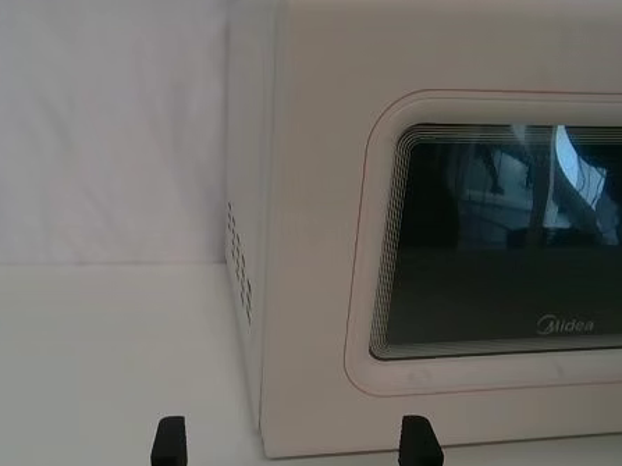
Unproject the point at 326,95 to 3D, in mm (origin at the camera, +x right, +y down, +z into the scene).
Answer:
(6, -57, 230)

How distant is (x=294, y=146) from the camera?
0.235 m

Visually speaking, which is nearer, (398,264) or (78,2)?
(398,264)

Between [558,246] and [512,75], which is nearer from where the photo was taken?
[512,75]

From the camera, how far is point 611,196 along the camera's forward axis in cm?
29.0

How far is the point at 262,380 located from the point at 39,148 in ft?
1.164

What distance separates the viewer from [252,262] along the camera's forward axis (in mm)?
320

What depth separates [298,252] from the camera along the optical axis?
9.99 inches

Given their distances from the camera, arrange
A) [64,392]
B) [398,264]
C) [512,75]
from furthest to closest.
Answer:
[64,392], [398,264], [512,75]

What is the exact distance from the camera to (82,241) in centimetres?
54.4

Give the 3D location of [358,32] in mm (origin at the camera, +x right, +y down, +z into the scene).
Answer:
(18, -80, 223)

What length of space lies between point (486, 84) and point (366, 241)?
0.279 ft

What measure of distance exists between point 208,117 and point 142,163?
0.078 meters

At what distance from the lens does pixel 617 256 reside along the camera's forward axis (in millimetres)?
306

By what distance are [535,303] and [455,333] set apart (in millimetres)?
46

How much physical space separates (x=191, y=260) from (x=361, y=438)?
0.319 meters

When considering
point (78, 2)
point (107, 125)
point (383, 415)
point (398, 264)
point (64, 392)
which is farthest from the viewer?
point (107, 125)

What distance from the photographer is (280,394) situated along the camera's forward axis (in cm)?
28.3

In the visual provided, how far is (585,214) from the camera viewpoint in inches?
11.47

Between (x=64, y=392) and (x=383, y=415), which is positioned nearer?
(x=383, y=415)

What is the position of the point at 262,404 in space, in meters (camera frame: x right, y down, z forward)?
(-0.026, 0.090, 0.288)

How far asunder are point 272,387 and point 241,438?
6.8cm

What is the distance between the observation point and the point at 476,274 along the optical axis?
0.290m
